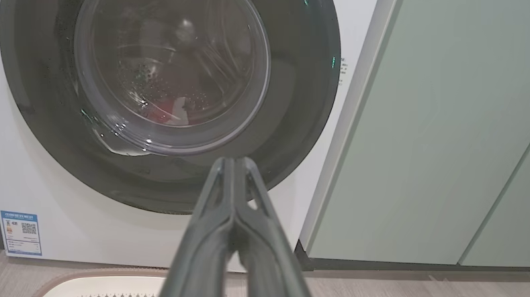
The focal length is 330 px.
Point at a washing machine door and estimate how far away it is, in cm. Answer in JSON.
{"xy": [168, 53], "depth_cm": 55.2}
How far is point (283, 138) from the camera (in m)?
0.563
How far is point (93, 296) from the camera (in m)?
0.555
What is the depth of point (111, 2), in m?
0.507
